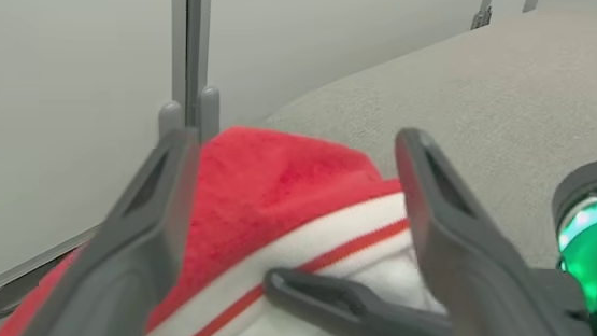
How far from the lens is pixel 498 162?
1.660 feet

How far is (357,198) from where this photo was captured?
5.95 inches

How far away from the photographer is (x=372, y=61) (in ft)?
3.97

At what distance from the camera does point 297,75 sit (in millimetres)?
1018

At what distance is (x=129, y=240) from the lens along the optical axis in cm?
7.9

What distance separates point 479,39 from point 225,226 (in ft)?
2.60

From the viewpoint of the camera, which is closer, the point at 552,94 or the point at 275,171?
the point at 275,171

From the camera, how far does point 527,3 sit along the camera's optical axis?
1497mm

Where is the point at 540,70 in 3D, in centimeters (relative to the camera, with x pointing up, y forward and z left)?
(13.3, 69.8, -33.2)

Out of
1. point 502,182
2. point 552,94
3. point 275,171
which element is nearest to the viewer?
point 275,171

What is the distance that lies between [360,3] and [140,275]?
1060mm

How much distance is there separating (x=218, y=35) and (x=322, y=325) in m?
0.73

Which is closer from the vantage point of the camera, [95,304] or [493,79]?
[95,304]

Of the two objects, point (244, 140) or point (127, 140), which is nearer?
point (244, 140)

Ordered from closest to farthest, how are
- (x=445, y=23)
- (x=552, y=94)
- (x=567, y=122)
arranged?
(x=567, y=122) < (x=552, y=94) < (x=445, y=23)

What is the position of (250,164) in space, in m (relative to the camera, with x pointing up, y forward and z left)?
(0.001, 0.158, 0.014)

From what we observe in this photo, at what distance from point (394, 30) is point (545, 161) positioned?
782mm

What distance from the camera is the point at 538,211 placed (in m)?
0.45

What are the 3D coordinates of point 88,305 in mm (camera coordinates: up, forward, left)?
(-17, 70, 27)

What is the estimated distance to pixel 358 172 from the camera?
0.16m

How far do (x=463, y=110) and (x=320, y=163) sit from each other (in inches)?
18.19

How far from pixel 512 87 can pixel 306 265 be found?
57.4 cm

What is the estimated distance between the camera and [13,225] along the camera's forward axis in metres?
0.69
